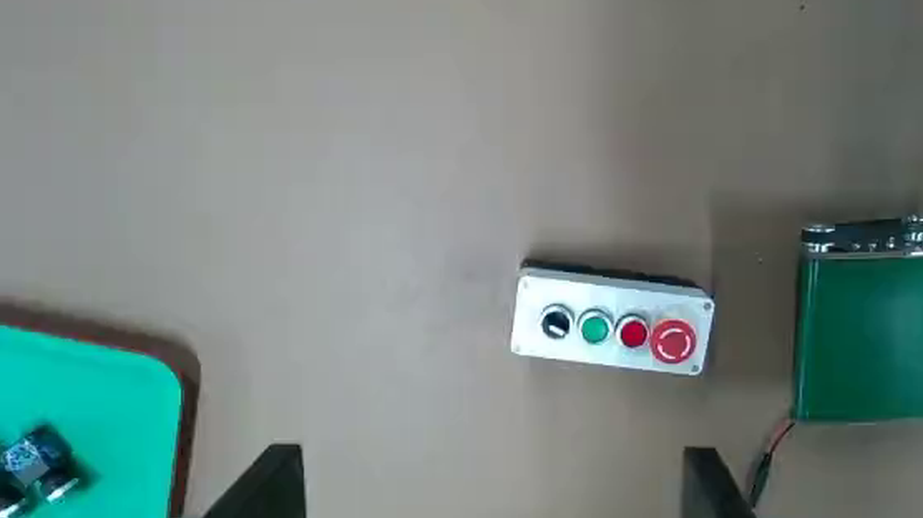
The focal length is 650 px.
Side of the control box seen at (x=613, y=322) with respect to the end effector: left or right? Right.
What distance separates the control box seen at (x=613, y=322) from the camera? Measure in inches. 21.9 inches.
